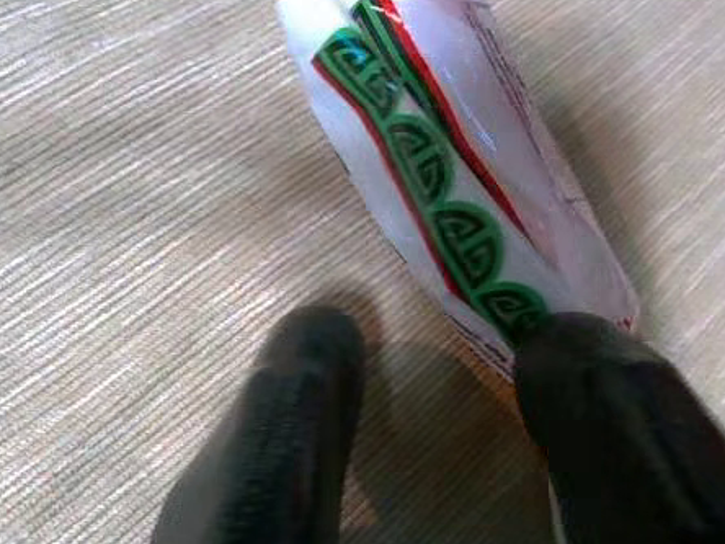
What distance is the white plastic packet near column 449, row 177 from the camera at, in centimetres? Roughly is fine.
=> 10 centimetres
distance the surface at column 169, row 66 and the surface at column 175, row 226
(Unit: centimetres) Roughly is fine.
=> 3 centimetres
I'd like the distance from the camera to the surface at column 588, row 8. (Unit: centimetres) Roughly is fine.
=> 14 centimetres
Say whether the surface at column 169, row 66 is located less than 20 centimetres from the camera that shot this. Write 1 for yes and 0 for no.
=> 1
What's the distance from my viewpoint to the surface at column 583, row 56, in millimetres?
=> 136 millimetres
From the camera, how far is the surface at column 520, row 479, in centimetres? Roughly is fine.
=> 11 centimetres
